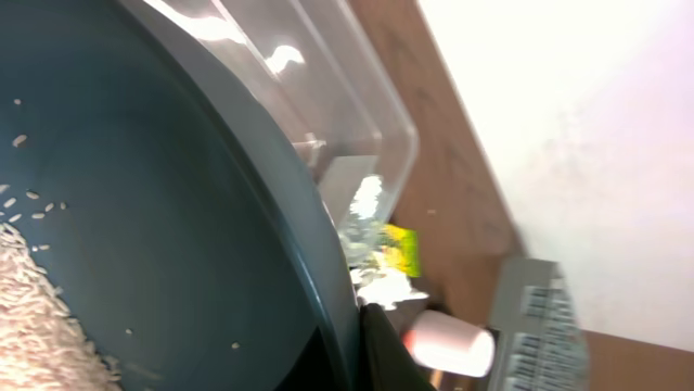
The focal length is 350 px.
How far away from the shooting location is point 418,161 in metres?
0.488

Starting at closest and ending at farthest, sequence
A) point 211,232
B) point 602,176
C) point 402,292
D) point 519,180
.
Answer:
1. point 211,232
2. point 402,292
3. point 602,176
4. point 519,180

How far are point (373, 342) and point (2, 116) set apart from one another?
0.129 metres

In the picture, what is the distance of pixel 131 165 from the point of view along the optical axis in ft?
0.345

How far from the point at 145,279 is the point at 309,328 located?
0.061 m

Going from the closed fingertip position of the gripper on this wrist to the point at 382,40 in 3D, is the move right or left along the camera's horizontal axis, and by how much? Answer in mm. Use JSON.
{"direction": "right", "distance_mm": 40}

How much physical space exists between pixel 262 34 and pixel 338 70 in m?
0.067

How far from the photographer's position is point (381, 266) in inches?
14.44

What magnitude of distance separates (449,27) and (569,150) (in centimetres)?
28.8

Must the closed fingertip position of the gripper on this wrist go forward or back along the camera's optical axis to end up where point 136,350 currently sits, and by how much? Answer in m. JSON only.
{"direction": "forward", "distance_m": 0.030}

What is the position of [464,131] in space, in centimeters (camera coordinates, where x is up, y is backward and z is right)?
(11.0, -60.1, 19.6)

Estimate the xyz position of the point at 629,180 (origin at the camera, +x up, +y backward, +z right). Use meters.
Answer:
(0.026, -0.578, 0.464)

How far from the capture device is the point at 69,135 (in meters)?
0.108

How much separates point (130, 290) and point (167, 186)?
0.148 ft

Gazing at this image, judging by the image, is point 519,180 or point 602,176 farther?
point 519,180

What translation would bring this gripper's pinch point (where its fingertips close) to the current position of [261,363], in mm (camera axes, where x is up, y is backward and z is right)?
(-19, -15, -27)

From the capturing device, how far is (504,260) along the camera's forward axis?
2.453ft

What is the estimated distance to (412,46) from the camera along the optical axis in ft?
1.571

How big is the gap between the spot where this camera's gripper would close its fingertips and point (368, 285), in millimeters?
279

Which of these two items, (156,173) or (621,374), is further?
(621,374)

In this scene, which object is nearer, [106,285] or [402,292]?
[106,285]

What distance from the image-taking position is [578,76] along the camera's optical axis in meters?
0.480

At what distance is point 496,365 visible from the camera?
0.617m

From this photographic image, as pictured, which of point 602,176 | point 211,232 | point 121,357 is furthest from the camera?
point 602,176

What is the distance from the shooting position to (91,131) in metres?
0.106

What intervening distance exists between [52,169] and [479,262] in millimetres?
646

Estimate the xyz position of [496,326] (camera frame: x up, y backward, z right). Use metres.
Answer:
(-0.245, -0.660, 0.276)
